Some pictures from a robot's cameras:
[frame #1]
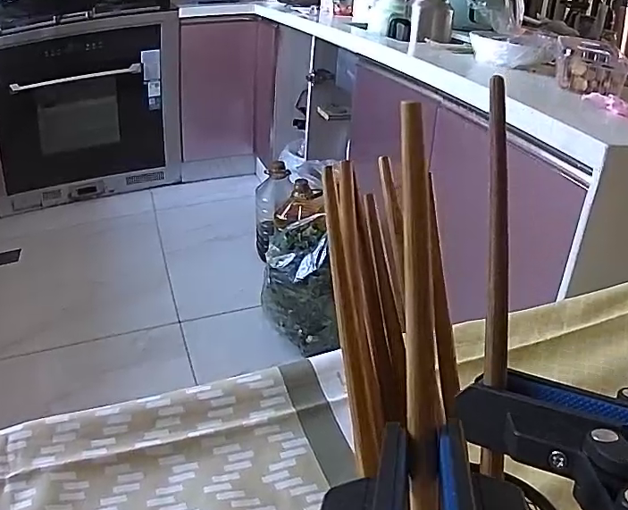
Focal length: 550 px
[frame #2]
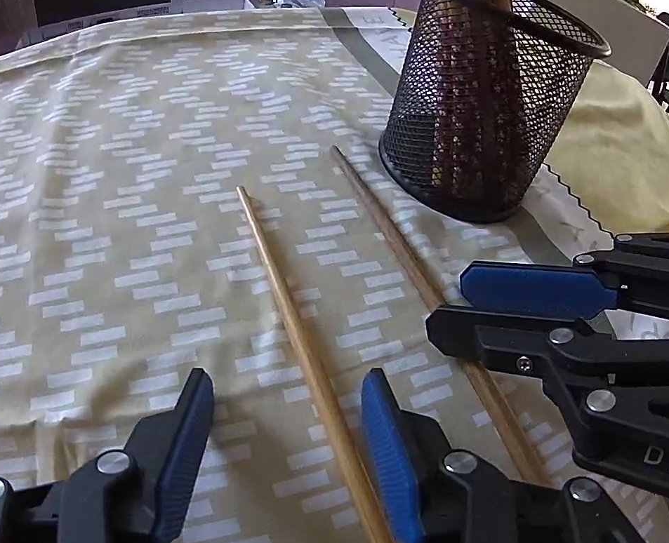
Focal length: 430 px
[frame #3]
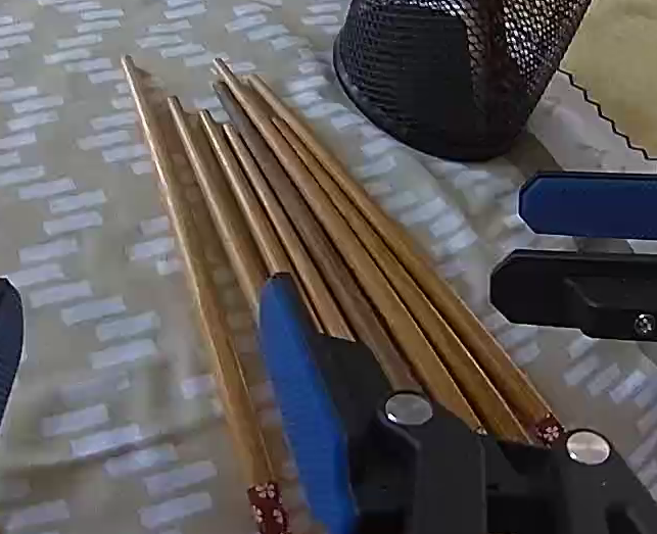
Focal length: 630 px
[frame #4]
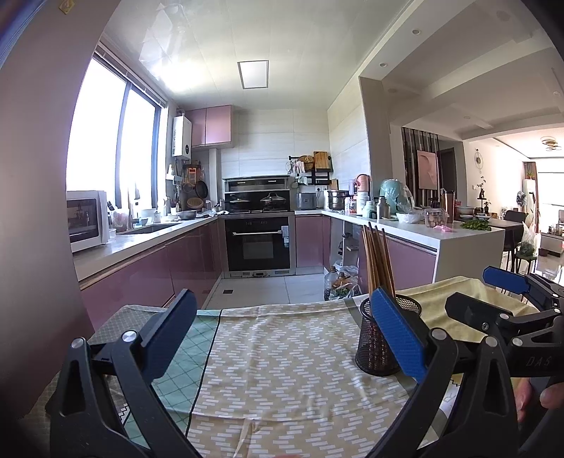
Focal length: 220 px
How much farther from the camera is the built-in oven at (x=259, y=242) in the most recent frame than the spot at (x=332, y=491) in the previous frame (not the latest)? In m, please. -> 2.43
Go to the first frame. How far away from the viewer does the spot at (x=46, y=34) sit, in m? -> 1.89
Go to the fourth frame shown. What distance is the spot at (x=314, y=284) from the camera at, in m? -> 2.28
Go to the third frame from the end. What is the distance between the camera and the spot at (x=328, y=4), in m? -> 1.25
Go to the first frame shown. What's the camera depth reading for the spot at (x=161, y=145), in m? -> 2.31
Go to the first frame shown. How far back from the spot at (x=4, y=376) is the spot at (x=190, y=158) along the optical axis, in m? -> 1.03
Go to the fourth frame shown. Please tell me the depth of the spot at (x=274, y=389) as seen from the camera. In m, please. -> 0.22
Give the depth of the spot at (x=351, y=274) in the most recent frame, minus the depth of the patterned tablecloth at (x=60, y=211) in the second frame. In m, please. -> 1.53
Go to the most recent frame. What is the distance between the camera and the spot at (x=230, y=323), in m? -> 0.39
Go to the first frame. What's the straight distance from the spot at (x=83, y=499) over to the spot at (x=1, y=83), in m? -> 2.16
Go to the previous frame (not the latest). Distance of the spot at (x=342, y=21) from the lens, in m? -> 0.24
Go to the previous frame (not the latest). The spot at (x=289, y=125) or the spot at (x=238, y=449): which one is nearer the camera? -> spot at (x=238, y=449)
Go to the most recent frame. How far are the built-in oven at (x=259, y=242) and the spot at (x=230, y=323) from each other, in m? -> 2.13
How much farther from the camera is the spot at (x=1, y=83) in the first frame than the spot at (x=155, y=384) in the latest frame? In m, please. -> 1.69
